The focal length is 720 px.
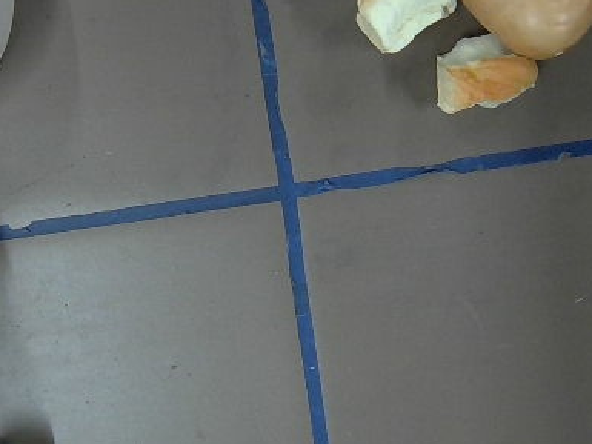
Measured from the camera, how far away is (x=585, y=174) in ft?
1.566

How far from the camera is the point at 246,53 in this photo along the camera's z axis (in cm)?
46.0

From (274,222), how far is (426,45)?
147 millimetres

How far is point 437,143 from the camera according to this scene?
0.472 m

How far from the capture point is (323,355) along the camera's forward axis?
0.490 metres

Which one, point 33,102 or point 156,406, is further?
point 156,406

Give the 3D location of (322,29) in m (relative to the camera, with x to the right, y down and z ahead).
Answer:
(0.016, -0.122, 0.460)

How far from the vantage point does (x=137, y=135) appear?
1.526ft

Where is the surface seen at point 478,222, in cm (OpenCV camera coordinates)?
(11.8, 0.0, 48.0)

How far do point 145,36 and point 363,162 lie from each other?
163 millimetres

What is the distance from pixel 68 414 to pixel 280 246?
0.631 feet

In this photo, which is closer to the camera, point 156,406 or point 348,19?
point 348,19

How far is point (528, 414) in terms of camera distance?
0.499 meters

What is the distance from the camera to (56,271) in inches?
18.75

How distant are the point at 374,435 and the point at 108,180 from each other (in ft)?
0.826

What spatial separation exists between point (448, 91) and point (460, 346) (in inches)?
6.71

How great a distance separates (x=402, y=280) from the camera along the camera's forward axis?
48.4 cm

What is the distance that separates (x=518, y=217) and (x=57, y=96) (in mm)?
311

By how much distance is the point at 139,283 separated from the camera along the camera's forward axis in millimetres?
479

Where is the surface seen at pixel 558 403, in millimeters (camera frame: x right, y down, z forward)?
(175, 122, 499)
